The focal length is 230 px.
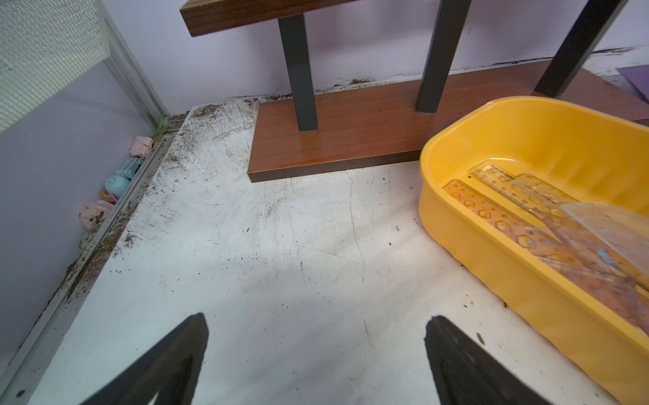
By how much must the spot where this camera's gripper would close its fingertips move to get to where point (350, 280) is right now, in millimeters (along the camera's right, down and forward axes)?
(27, 14, 99)

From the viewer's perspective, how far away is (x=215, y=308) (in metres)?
0.19

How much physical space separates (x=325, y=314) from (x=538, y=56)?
522 millimetres

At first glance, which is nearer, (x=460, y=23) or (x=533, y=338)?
(x=533, y=338)

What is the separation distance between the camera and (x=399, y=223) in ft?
0.73

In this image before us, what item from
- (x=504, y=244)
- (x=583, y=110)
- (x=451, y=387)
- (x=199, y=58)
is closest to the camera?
(x=451, y=387)

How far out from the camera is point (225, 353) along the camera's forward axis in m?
0.17

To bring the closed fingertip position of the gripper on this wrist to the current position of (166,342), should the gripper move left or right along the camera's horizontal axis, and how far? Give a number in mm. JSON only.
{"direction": "left", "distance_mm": 52}

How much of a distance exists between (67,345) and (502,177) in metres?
0.43

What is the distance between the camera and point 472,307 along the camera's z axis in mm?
172

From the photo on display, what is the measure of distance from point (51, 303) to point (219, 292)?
186mm

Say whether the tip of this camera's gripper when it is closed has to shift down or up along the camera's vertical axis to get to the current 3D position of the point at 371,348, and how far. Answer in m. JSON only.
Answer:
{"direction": "down", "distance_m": 0.049}

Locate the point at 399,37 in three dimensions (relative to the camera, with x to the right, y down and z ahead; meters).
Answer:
(0.129, -0.246, 0.368)

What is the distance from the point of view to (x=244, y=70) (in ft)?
1.30

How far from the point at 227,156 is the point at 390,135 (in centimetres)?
22.0

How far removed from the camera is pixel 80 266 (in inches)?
10.00

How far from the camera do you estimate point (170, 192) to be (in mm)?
288

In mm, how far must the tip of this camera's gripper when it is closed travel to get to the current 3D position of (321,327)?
90

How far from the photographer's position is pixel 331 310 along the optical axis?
0.18m

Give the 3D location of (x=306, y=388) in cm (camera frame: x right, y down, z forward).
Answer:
(-0.8, 11.9, 15.3)

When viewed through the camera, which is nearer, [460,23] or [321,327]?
[321,327]

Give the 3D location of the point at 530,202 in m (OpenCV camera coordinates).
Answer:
(0.202, 0.003, 0.216)

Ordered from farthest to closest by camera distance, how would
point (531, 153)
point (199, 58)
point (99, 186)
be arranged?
point (199, 58)
point (99, 186)
point (531, 153)

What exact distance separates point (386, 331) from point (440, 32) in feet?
0.92

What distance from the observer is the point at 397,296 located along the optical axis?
0.18 metres

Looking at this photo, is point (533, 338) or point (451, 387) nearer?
point (451, 387)

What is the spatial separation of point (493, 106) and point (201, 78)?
438mm
